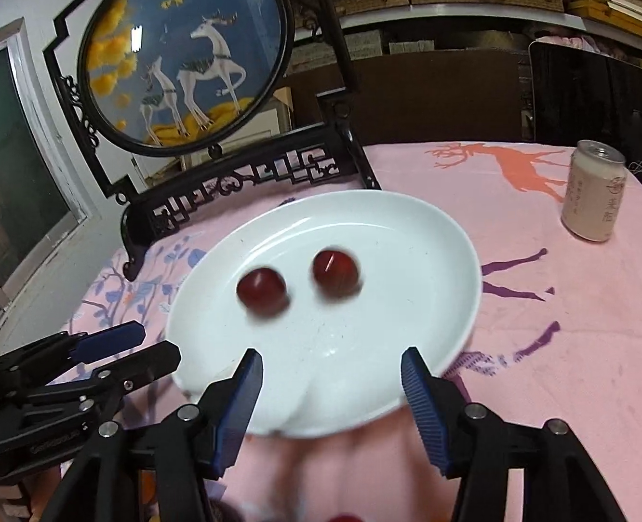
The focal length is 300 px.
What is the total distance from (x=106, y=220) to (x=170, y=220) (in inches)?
37.97

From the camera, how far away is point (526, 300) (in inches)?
7.27

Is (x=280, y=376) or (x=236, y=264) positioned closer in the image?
(x=280, y=376)

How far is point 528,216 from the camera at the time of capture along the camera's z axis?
255 mm

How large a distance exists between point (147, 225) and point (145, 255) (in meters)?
0.050

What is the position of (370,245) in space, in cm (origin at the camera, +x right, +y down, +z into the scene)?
(4.7, -1.5, 27.5)

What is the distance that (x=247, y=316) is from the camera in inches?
9.85

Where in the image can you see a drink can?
(591, 191)

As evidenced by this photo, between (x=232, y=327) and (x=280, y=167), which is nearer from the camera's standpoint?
(x=232, y=327)

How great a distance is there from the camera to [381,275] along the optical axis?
244mm

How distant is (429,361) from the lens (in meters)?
0.157

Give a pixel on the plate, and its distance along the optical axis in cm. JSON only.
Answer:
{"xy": [434, 302], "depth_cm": 20.3}

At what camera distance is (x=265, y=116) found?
3.468ft

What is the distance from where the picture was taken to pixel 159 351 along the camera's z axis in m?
0.139

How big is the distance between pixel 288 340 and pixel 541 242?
0.802 ft

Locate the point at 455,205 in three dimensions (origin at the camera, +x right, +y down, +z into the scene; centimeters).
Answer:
(14.8, -6.3, 30.1)

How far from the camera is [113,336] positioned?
165 millimetres

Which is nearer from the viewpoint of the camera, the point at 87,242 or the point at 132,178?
the point at 87,242

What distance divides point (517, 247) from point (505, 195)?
3.88 inches
